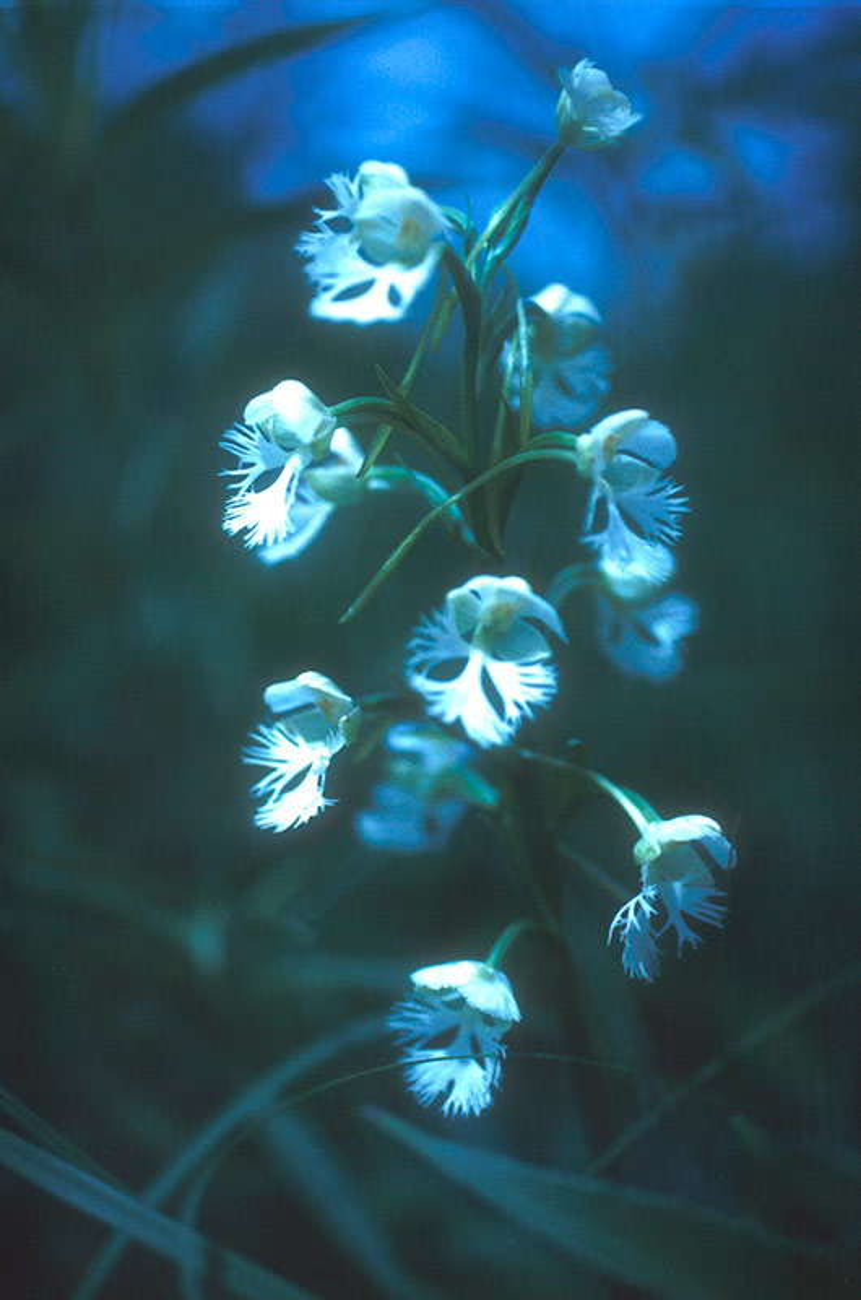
> How far does the flower cluster extend at its longest? A rough figure will do.
15 centimetres
> Does the flower cluster surpass 4 centimetres in width?
yes
> how wide would u say the drooping flower at x=283, y=468 is
A rough figure will do.
2 centimetres
> How far is the drooping flower at x=283, y=468 from where the picture was taken? A rough figure will do.
18 centimetres
